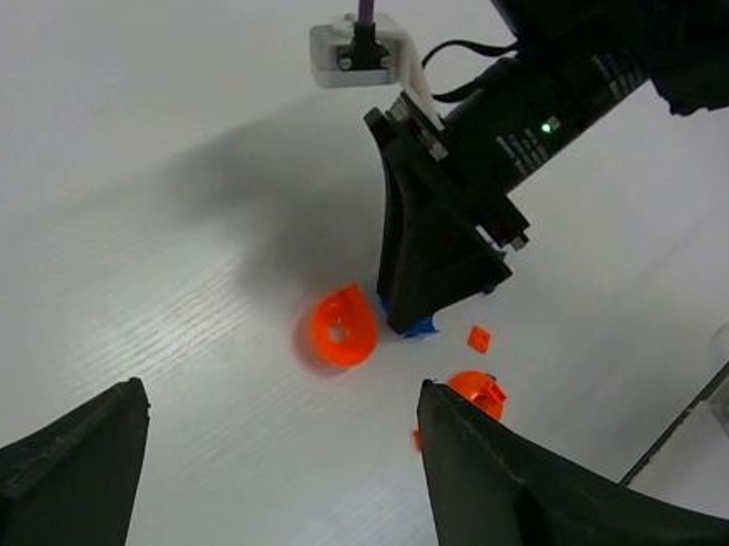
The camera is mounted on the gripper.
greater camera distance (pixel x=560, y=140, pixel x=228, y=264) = Pixel x=228, y=264.
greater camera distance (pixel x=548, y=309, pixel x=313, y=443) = Pixel x=548, y=309.
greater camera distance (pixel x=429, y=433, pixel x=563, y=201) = Pixel x=563, y=201.
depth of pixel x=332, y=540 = 39.3 cm.
